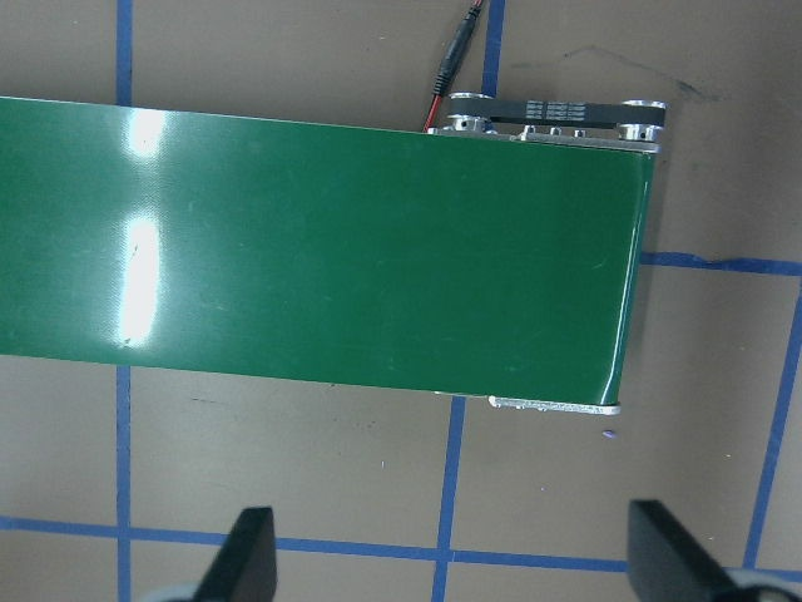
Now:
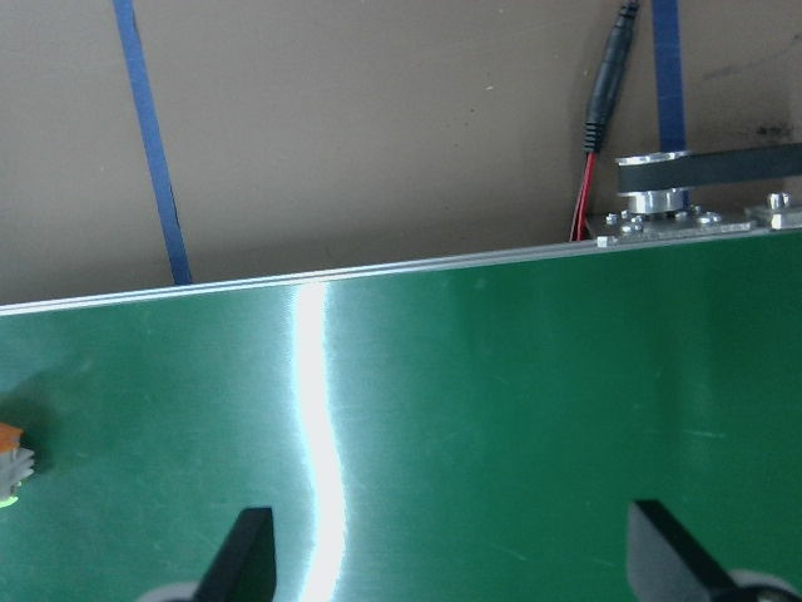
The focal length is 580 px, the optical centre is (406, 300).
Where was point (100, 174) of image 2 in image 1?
[72, 25]
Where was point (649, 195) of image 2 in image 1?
[465, 118]
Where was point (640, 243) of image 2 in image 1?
[451, 135]
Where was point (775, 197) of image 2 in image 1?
[528, 127]
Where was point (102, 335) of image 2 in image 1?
[67, 129]
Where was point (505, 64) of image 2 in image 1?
[394, 24]
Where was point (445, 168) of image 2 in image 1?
[342, 84]
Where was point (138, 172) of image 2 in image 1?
[106, 31]
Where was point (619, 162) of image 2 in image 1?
[452, 96]
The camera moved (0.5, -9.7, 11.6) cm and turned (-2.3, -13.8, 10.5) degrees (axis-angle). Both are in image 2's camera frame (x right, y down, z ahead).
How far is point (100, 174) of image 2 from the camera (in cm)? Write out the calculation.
Same point in image 1: (72, 25)
Lens distortion: small
Corrected for the turn = (72, 25) rotated by (2.3, 13.8, -10.5) degrees = (193, 75)
Parallax in y = 75 - 174 = -99 px
Pixels from centre = 75 - 300 = -225 px
Depth = (focal length * move down - pixels from centre * move ahead) / parallax = (580 * (-9.7) - (-225) * 11.6) / (-99) = (-5626 - (-2610)) / (-99) = -3016 / (-99) = 30.5 cm
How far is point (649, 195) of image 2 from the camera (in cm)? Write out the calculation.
Same point in image 1: (465, 118)
Lens distortion: small
Corrected for the turn = (465, 118) rotated by (2.3, 13.8, -10.5) degrees = (574, 61)
Parallax in y = 61 - 195 = -134 px
Pixels from centre = 61 - 300 = -239 px
Depth = (focal length * move down - pixels from centre * move ahead) / parallax = (580 * (-9.7) - (-239) * 11.6) / (-134) = (-5626 - (-2772.4)) / (-134) = -2853.6 / (-134) = 21.3 cm
